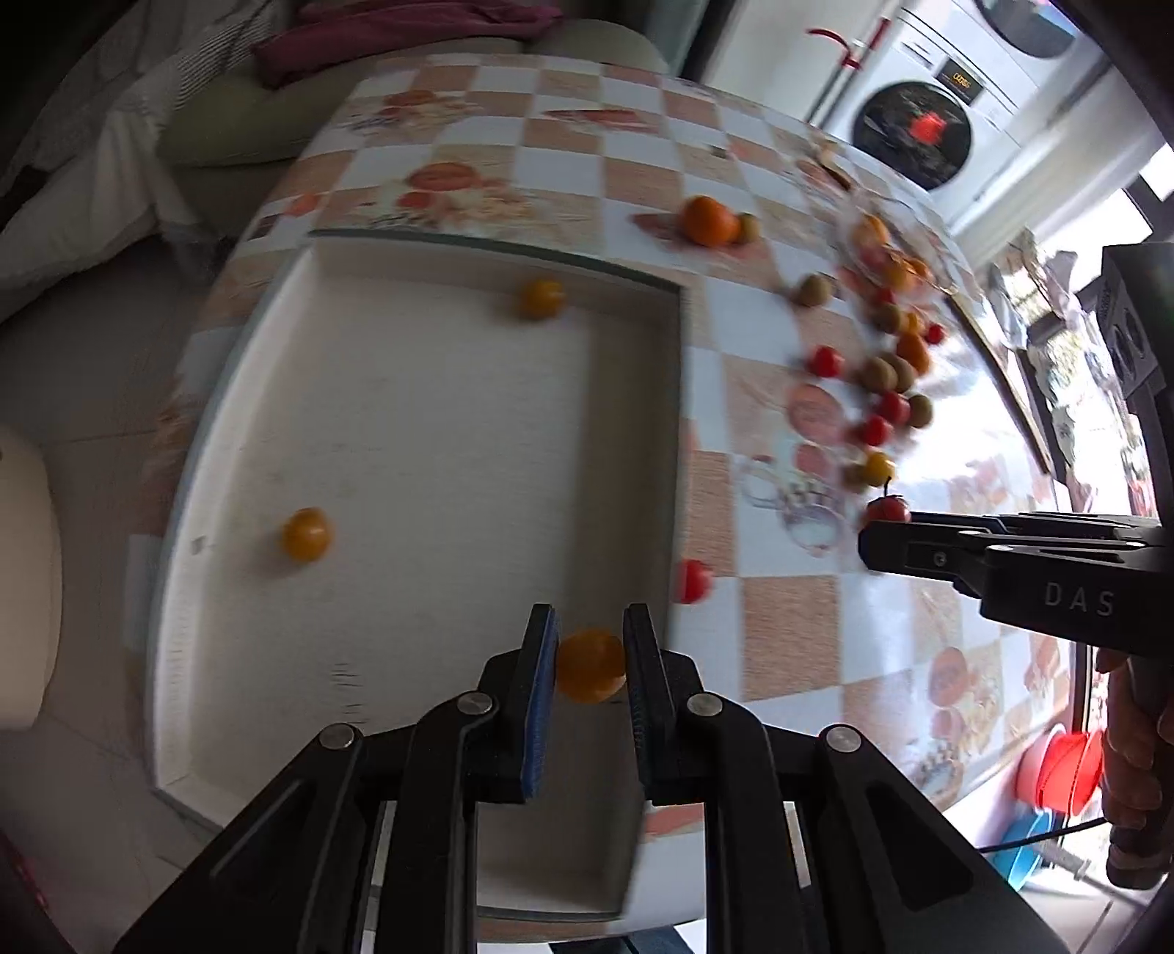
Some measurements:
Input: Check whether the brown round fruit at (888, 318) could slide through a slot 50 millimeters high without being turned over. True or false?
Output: true
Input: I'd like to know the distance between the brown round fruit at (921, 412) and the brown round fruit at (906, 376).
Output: 27 millimeters
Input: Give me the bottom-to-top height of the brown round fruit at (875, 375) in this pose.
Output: 20 millimeters
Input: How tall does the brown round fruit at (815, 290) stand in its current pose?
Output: 22 millimeters
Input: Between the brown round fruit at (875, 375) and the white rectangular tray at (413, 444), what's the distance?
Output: 281 millimeters
